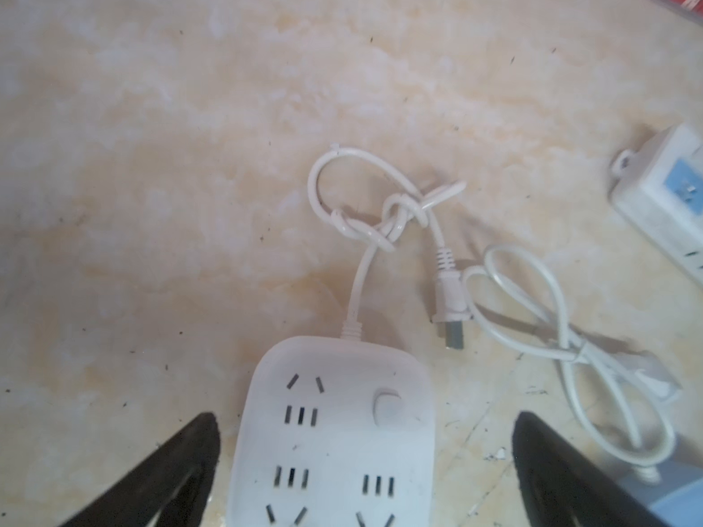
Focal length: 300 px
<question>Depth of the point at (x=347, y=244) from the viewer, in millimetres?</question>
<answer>205 mm.</answer>
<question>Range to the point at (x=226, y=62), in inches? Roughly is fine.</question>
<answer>Around 9 in.</answer>
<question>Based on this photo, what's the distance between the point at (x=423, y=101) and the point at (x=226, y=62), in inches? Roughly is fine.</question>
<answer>That's roughly 6 in.</answer>
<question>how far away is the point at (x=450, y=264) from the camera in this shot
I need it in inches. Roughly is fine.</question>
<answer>I'd estimate 7 in.</answer>
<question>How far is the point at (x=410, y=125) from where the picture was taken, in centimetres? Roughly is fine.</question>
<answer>23 cm or so.</answer>
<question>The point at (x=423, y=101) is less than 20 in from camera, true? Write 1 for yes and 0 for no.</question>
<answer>1</answer>
